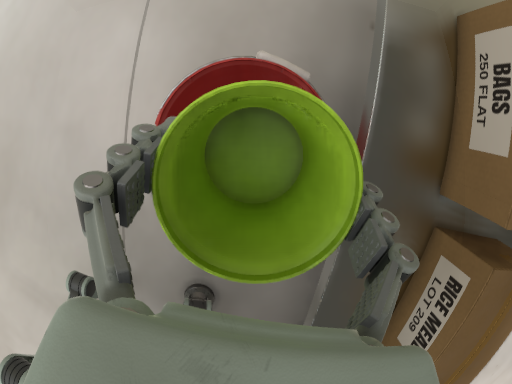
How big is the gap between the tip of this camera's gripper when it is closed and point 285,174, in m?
0.06

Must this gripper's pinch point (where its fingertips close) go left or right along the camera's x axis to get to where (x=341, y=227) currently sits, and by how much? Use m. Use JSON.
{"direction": "right", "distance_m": 0.041}

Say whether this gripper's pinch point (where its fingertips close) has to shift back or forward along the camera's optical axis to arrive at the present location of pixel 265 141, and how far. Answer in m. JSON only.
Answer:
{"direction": "forward", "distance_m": 0.048}

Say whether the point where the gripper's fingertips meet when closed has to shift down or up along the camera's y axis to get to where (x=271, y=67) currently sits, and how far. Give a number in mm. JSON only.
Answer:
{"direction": "up", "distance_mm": 165}

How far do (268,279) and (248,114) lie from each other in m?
0.12

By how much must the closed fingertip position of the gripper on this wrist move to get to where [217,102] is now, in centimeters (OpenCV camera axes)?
(-1.9, -2.2, -3.7)

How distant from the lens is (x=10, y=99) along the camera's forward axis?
0.56m

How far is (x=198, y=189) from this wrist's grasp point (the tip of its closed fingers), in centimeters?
4.9

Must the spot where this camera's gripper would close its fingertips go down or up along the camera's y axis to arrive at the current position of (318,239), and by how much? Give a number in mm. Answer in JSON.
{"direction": "down", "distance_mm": 42}

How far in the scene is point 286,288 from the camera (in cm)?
76.6

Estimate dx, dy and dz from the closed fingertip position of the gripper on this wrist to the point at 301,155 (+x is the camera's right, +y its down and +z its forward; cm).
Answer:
(3.3, -1.1, 5.2)

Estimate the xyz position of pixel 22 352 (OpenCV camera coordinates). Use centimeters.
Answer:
(-131.2, 90.2, 88.7)

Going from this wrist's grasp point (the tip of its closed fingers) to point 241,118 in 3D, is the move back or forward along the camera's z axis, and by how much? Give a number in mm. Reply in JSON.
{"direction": "forward", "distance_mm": 42}

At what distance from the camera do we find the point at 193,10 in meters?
0.54

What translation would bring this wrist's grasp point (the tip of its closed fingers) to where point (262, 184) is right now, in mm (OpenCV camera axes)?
(3, 11, 58)

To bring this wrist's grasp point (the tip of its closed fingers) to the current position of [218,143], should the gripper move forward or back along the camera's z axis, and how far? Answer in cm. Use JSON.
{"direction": "forward", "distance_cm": 4.7}

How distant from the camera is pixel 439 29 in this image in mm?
342

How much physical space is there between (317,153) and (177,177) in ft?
0.28

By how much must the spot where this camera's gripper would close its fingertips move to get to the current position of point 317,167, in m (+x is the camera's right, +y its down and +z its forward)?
(0.038, 0.001, 0.020)

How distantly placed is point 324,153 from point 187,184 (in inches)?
3.26
